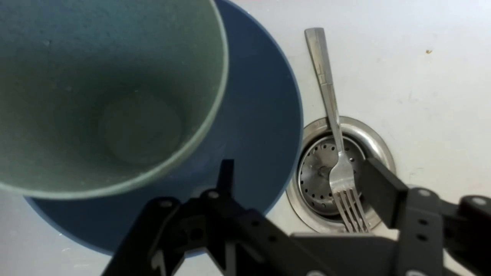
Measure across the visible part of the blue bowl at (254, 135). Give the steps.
True span ≈ 16.1 cm
Opposite edges: (101, 252), (286, 59)
Apparent span = √((286 - 101)² + (252 - 59)²) = 267 px
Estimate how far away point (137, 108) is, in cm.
22.0
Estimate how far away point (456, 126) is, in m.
0.29
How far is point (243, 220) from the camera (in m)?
0.09
